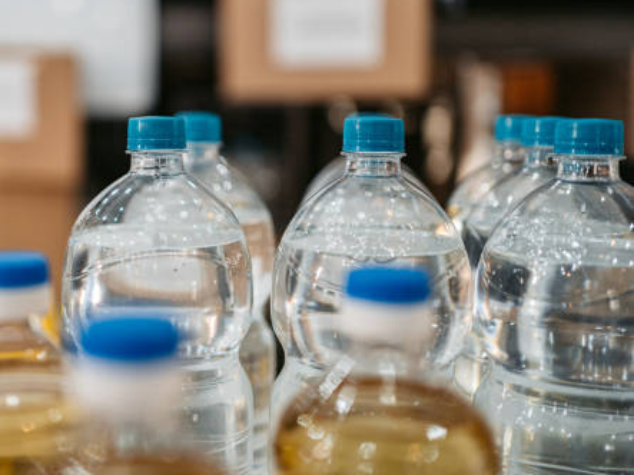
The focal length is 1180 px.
The maximum extent of the bottle neck ring at pixel (156, 162) is roughly 0.9 inches.
Lengthwise, the blue bottle cap at pixel (130, 339) comes in at around 1.3 inches.
The range from the camera to the white bottle cap at pixel (128, 368) is 15.4 inches.
The white bottle cap at pixel (128, 368) is roughly 1.3 inches across.
The clear plastic bottle at pixel (258, 249) has a depth from the camera of 25.4 inches.
Ranking the bottle neck ring at pixel (156, 162) and the blue bottle cap at pixel (130, 339) by depth, the farther comes out as the bottle neck ring.
